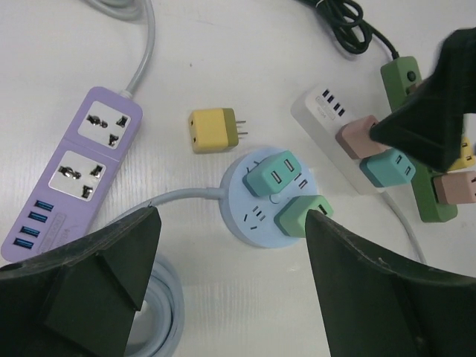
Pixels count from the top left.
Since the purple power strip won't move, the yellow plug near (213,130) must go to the left in the image to meet it.
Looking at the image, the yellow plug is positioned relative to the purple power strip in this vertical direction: up.
